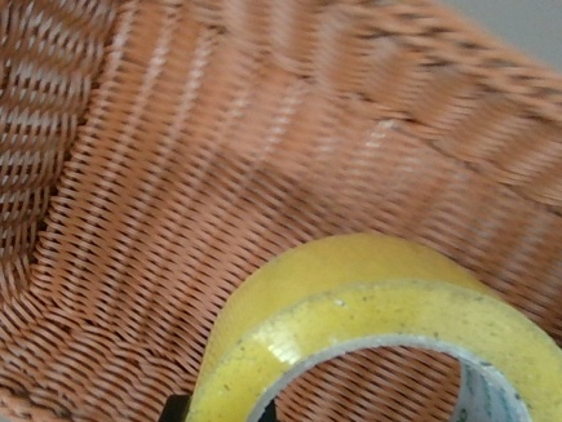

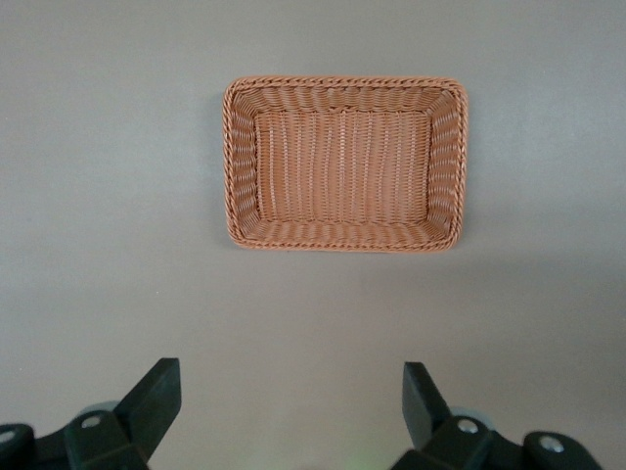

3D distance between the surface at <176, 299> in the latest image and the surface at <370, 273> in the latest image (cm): 33.3
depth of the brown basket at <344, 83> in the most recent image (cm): 53.0
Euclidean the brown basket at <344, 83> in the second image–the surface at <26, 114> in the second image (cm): 51.7
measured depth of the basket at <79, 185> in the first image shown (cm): 26.5
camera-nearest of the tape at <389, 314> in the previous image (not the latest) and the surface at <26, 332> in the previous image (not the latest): tape at <389, 314> in the previous image (not the latest)
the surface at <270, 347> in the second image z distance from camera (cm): 65.7
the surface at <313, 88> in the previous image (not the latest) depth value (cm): 24.9
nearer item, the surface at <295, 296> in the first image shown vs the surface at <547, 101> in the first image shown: surface at <295, 296> in the first image shown
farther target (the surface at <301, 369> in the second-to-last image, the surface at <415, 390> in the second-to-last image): surface at <415, 390> in the second-to-last image
